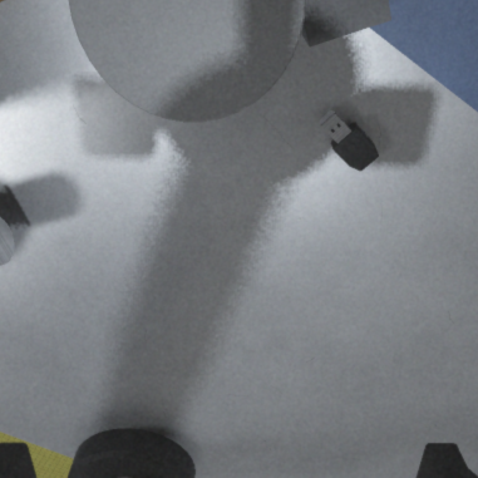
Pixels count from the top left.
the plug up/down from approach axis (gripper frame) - up: 0.9 inches
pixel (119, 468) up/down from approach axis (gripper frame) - down: 8.0 inches
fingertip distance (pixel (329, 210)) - 6.5 inches
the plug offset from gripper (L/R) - right: 2.1 inches
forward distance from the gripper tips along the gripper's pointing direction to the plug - 5.7 inches
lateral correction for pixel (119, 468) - left
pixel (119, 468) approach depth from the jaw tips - 5.8 inches
